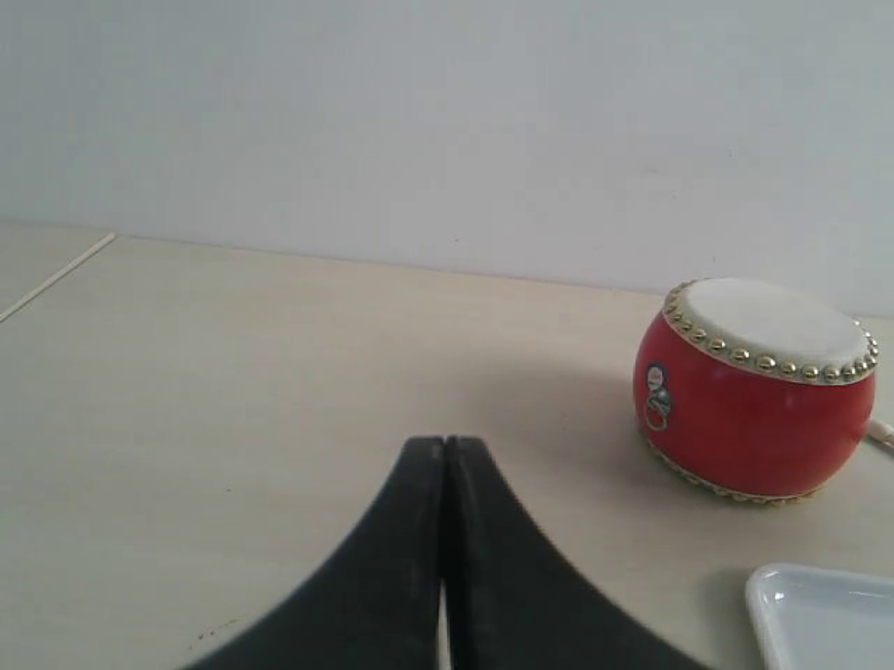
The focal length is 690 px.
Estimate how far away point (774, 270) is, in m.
0.695
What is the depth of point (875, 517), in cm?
43.3
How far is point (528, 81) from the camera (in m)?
0.624
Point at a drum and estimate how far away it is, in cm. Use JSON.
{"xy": [756, 376], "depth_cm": 38.9}
